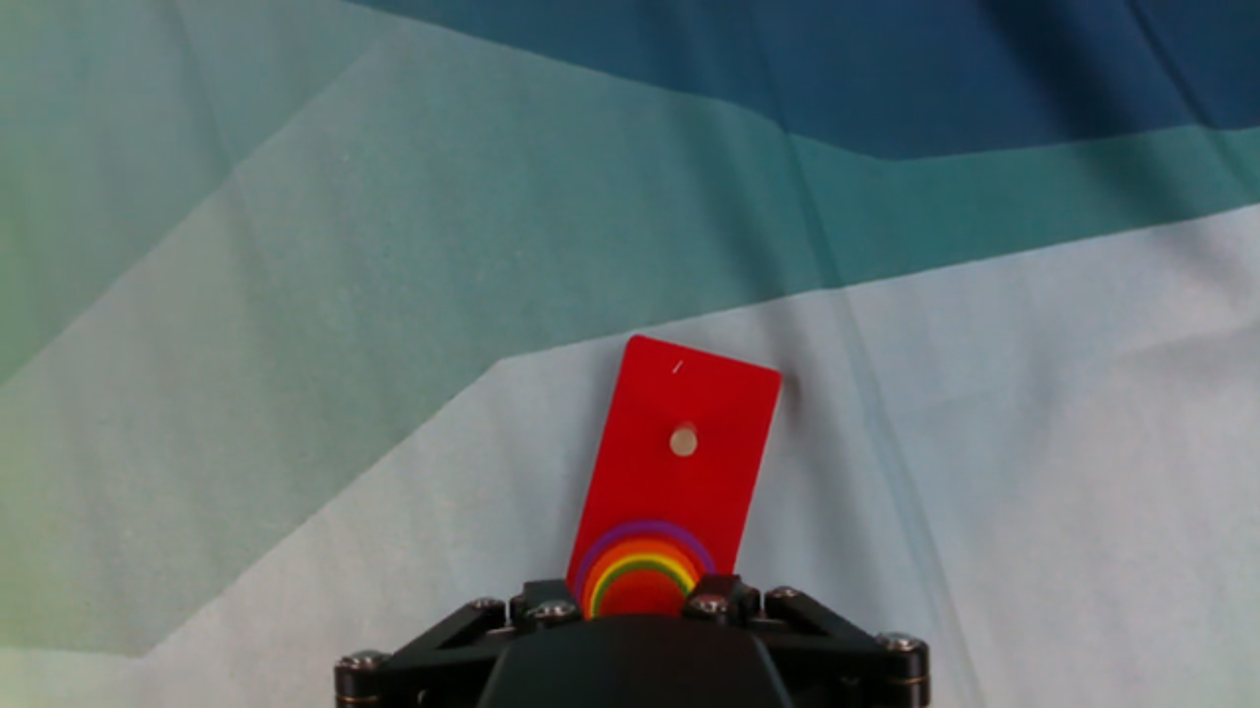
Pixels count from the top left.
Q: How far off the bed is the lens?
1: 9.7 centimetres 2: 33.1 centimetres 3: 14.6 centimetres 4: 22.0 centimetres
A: 2
